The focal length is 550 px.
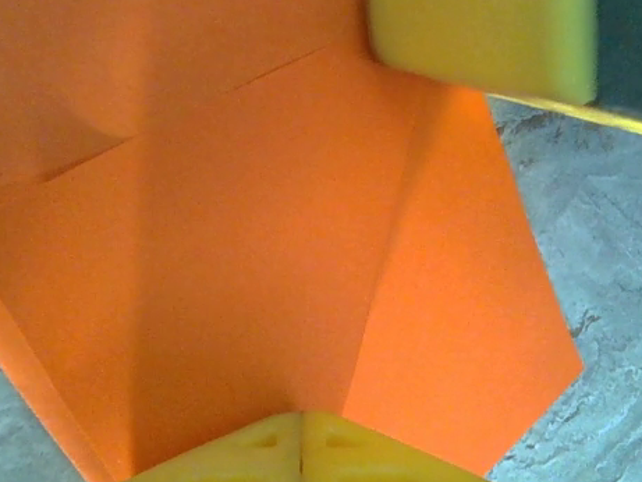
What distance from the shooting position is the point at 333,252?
94mm

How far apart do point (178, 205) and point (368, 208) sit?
0.035m

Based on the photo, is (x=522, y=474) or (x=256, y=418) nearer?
(x=256, y=418)

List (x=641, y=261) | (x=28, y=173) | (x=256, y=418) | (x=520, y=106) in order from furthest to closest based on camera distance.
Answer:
(x=641, y=261) > (x=520, y=106) > (x=256, y=418) > (x=28, y=173)

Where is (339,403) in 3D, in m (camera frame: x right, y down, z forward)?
(0.003, 0.029, 0.098)

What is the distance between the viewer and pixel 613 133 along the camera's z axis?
0.138m

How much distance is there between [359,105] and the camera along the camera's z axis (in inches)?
3.74

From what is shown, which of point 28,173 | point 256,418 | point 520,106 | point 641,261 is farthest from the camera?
point 641,261

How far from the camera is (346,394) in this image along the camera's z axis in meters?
0.099

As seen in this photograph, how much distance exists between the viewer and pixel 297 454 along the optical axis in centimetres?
7.4

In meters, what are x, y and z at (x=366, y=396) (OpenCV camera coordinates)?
(0.008, 0.029, 0.101)

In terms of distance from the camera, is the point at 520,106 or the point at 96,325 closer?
the point at 96,325

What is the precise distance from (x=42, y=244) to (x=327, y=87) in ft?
0.166

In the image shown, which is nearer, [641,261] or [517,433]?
[517,433]

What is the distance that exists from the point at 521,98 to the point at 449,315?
4.9cm

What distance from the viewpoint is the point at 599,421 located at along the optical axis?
0.469 feet

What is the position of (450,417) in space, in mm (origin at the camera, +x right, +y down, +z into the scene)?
(26, 36, 114)

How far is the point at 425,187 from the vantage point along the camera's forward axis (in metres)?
0.105

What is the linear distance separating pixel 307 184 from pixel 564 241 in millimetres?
72

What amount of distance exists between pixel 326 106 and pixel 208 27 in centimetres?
2.3

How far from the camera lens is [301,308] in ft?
0.302

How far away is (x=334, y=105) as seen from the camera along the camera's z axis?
0.092m
